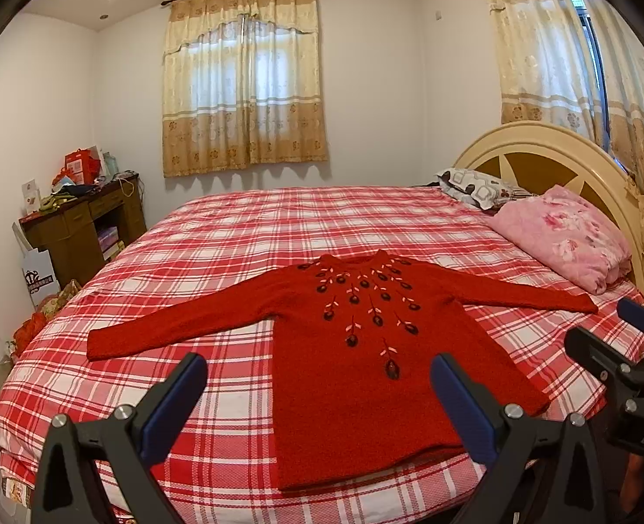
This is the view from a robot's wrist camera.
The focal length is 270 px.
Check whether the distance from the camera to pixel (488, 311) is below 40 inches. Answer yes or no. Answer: Yes
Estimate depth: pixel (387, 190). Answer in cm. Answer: About 151.0 centimetres
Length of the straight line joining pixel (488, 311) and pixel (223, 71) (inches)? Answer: About 98.1 inches
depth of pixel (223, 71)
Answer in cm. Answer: About 176.5 centimetres
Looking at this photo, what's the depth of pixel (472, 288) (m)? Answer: About 0.512 metres
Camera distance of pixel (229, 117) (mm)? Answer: About 1960 millimetres
